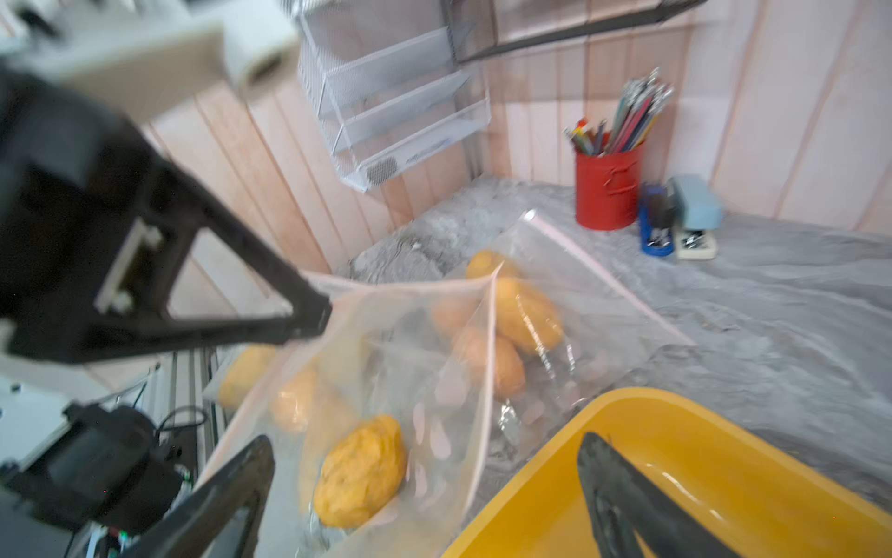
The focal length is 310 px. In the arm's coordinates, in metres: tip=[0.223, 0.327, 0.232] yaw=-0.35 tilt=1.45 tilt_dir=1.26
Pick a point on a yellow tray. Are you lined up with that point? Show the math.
Yellow tray: at (776, 510)
Where the gripper would land if it went straight down: below the image
Offset right in the image ≈ 0.173 m
Offset up in the image ≈ 0.040 m
Image right, in the arm's axes = (cos(yaw), sin(yaw)) = (cos(-0.35), sin(-0.35)) = (0.939, -0.343)
Image up, in the arm's axes = (-sin(yaw), cos(yaw)) = (0.343, 0.939)
Move = offset right × image right + offset up × image up = 0.173 × (0.939, -0.343) + 0.040 × (0.343, 0.939) = (0.176, -0.022) m
New position = tip + move = (0.223, 0.327) + (0.176, -0.022) = (0.399, 0.305) m
Distance to move = √(0.176² + (-0.022)²) = 0.177 m
Lined up (within 0.02 m)? 0.177 ≥ 0.02, so no
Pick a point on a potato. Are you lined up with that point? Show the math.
Potato: at (527, 322)
Where the gripper would land if it went straight down: below the image
Offset right in the image ≈ 0.061 m
Offset up in the image ≈ 0.199 m
Image right, in the arm's axes = (cos(yaw), sin(yaw)) = (cos(-0.35), sin(-0.35)) = (0.939, -0.343)
Image up, in the arm's axes = (-sin(yaw), cos(yaw)) = (0.343, 0.939)
Move = offset right × image right + offset up × image up = 0.061 × (0.939, -0.343) + 0.199 × (0.343, 0.939) = (0.126, 0.166) m
New position = tip + move = (0.223, 0.327) + (0.126, 0.166) = (0.349, 0.493) m
Distance to move = √(0.126² + 0.166²) = 0.208 m
Lined up (within 0.02 m)? 0.208 ≥ 0.02, so no
